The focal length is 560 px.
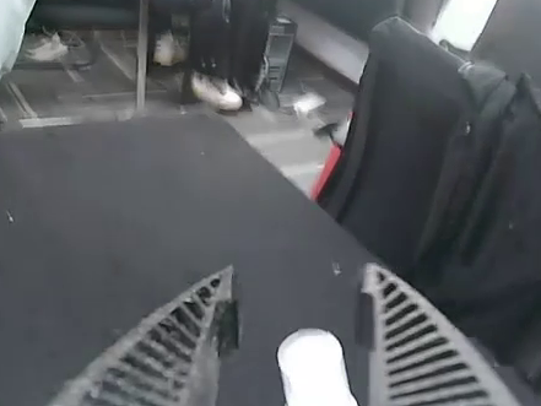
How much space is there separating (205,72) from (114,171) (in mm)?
1570

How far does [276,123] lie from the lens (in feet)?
7.198

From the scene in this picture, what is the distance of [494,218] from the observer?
67.8 cm

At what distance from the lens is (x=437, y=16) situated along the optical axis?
2459 millimetres

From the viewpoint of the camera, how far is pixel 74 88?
6.755 feet

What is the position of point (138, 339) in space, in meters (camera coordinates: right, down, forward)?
(-0.023, 0.024, 0.099)

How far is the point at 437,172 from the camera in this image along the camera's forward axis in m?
0.712

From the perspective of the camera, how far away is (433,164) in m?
0.716

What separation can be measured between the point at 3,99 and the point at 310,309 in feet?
5.657

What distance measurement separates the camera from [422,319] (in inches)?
4.08

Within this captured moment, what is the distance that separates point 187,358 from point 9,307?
0.426 m

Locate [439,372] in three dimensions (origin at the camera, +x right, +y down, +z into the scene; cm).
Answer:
(2.8, 2.8, 9.2)

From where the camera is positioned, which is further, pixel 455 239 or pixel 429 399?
pixel 455 239

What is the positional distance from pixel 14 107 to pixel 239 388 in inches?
67.37

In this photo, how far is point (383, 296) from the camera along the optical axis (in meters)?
0.112

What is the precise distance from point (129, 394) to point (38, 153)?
60.5 cm

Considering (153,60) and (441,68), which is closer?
(441,68)

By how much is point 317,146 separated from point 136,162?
1.485 meters

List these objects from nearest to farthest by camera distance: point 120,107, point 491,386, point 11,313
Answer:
1. point 491,386
2. point 11,313
3. point 120,107

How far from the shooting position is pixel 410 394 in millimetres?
89

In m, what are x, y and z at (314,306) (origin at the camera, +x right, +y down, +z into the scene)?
(0.043, 0.099, 0.538)

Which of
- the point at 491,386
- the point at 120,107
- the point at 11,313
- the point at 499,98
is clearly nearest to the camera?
the point at 491,386

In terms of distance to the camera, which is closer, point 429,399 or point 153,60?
point 429,399
